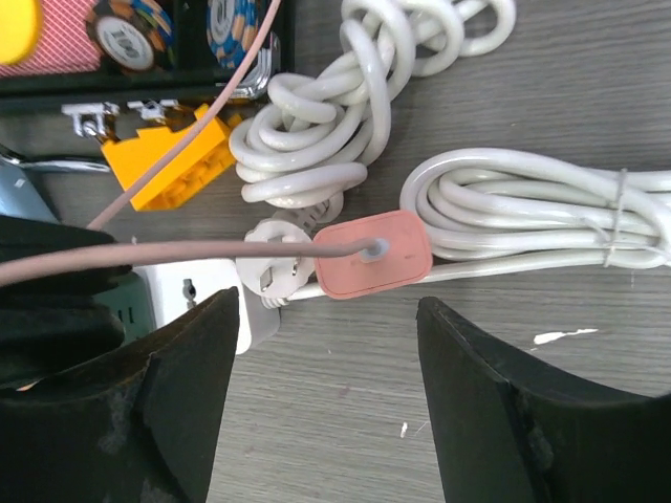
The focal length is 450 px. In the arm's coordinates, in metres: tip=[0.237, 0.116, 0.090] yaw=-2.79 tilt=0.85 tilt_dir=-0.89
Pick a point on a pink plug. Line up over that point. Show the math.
Pink plug: pixel (390, 266)
Where the gripper would land: (347, 293)
Error right in the image: about 0.013 m
Error up in the image: about 0.010 m
Image right, in the arm's axes = (cos(yaw), sin(yaw)) = (cos(-2.79), sin(-2.79)) = (-0.939, -0.344)
Image up, in the arm's axes = (-sin(yaw), cos(yaw)) = (0.344, -0.939)
Move = error right * image right + error up * image up = 0.013 * (-0.939, -0.344) + 0.010 * (0.344, -0.939) = (-0.009, -0.014) m
New position = tip + move = (0.237, 0.116) + (-0.009, -0.014) = (0.228, 0.102) m
Length of the move = sqrt((-0.009)^2 + (-0.014)^2) = 0.017 m
Lined up to begin with (within 0.02 m)? 0.017 < 0.02, so yes
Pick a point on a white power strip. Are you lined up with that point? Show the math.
White power strip: pixel (208, 277)
Where the gripper would land: (347, 293)
Error right in the image: about -0.080 m
Error up in the image: about -0.001 m
Image right, in the arm's axes = (cos(yaw), sin(yaw)) = (cos(-2.79), sin(-2.79)) = (-0.939, -0.344)
Image up, in the arm's axes = (-sin(yaw), cos(yaw)) = (0.344, -0.939)
Move = error right * image right + error up * image up = -0.080 * (-0.939, -0.344) + (-0.001) * (0.344, -0.939) = (0.075, 0.028) m
New position = tip + move = (0.237, 0.116) + (0.075, 0.028) = (0.312, 0.144) m
Length of the move = sqrt(0.075^2 + 0.028^2) = 0.080 m
Lined up (within 0.02 m)? 0.080 >= 0.02, so no
